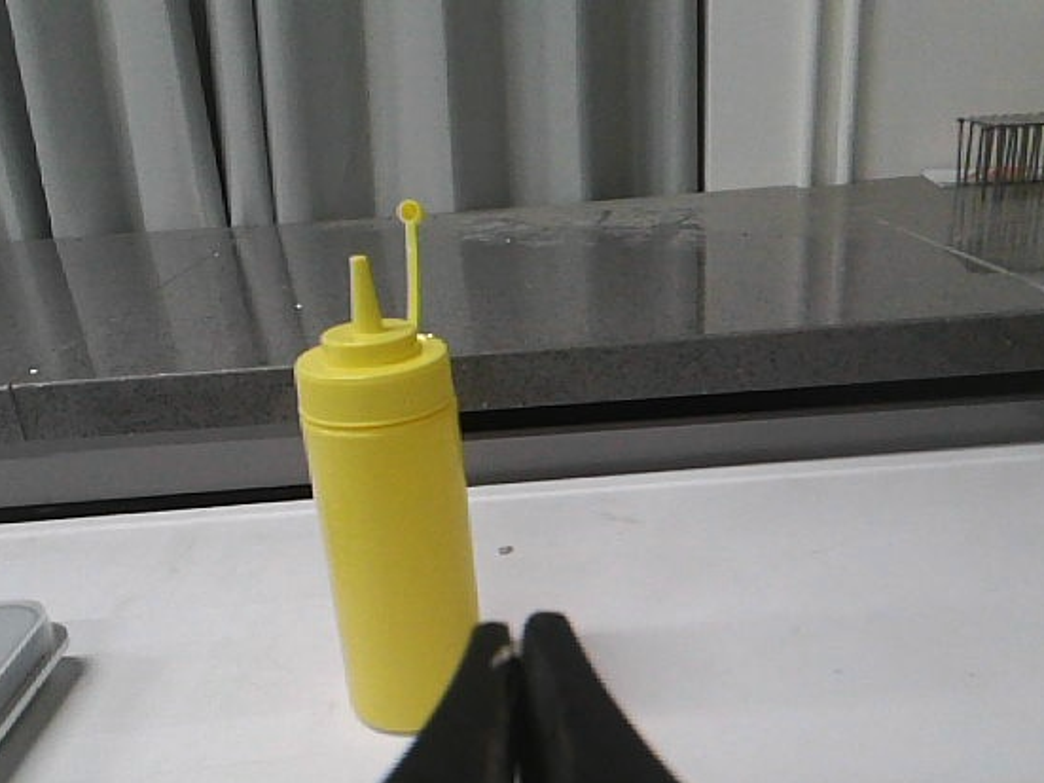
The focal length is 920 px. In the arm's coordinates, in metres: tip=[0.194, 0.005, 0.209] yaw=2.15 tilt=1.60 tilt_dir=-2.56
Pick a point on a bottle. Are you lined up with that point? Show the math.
Bottle: pixel (387, 512)
Going straight down, the gripper lands: below the image
Gap right in the image ≈ -0.065 m
Gap up in the image ≈ 0.222 m
Image right, in the arm's axes = (cos(yaw), sin(yaw)) = (cos(2.15), sin(2.15)) = (-0.547, 0.837)
Image up, in the arm's axes = (-sin(yaw), cos(yaw)) = (-0.837, -0.547)
Move = gap right × image right + gap up × image up = -0.065 × (-0.547, 0.837) + 0.222 × (-0.837, -0.547) = (-0.150, -0.176) m
Goal = tip + move = (0.194, 0.005) + (-0.150, -0.176) = (0.044, -0.171) m
Length of the move = √((-0.150)² + (-0.176)²) = 0.231 m
Lined up (within 0.02 m)? 0.231 ≥ 0.02, so no
